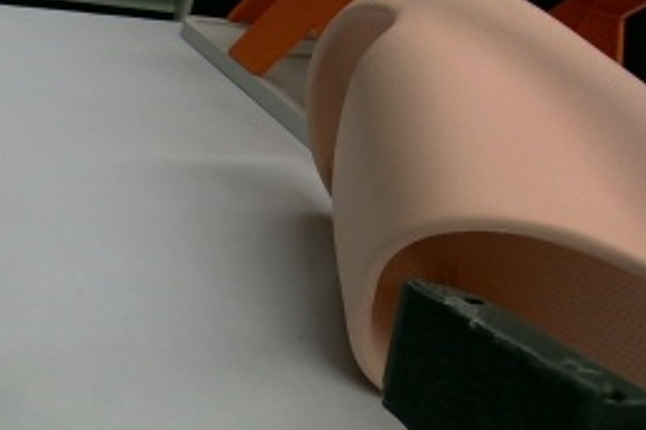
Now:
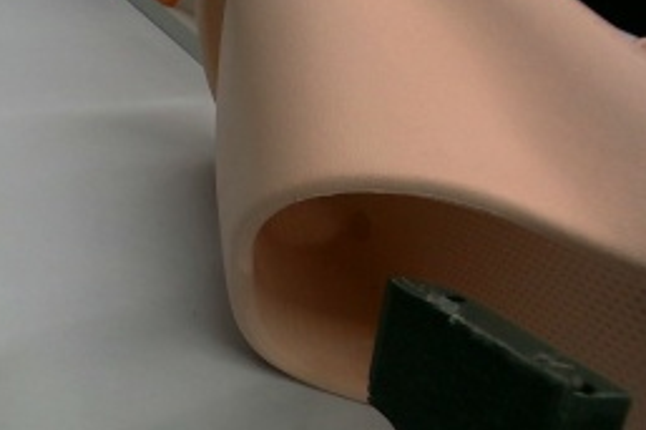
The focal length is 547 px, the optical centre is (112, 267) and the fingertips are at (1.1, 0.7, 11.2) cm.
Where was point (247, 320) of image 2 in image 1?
[361, 345]
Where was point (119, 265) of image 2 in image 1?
[231, 292]
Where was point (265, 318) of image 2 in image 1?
[376, 343]
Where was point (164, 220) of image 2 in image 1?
[268, 257]
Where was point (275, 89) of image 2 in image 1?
[405, 148]
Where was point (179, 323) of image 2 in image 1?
[286, 345]
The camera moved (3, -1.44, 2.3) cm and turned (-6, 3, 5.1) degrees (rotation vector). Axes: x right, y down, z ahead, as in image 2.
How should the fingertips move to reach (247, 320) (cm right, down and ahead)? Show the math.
In image 1: (361, 345)
Lens distortion: small
With the camera's turn undone = (361, 345) rotated by (6, -3, -5.1) degrees = (329, 266)
Parallax in x = 329 - 247 = 82 px
Pixels from centre = 329 - 112 = 217 px
Depth = (focal length * move right - pixels from centre * move ahead) / parallax = (547 * 3 - 217 * 2.3) / 82 = (1641 - 499.1) / 82 = 1141.9 / 82 = 13.9 cm
Right of the camera = (x - centre x) * depth / focal length = (247 - 112) * 13.9 / 547 = 3.4 cm
Down from the camera = (y - centre y) * depth / focal length = (320 - 267) * 13.9 / 547 = 1.3 cm
From the fingertips = (right, down, depth) - fingertips = (3.4, 1.3, 13.9) - (1.1, 0.7, 11.2) = (2.3, 0.6, 2.7) cm
Is that point where the fingertips would close? no
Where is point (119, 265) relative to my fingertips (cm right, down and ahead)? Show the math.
In image 1: (231, 292)
Lens distortion: small
With the camera's turn undone = (231, 292) rotated by (6, -3, -5.1) degrees = (201, 225)
Parallax in x = 201 - 119 = 82 px
Pixels from centre = 201 - 112 = 89 px
Depth = (focal length * move right - pixels from centre * move ahead) / parallax = (547 * 3 - 89 * 2.3) / 82 = (1641 - 204.7) / 82 = 1436.3 / 82 = 17.5 cm
Right of the camera = (x - centre x) * depth / focal length = (119 - 112) * 17.5 / 547 = 0.2 cm
Down from the camera = (y - centre y) * depth / focal length = (265 - 267) * 17.5 / 547 = -0.1 cm
From the fingertips = (right, down, depth) - fingertips = (0.2, -0.1, 17.5) - (1.1, 0.7, 11.2) = (-0.9, -0.8, 6.3) cm
Is that point where the fingertips would close? no
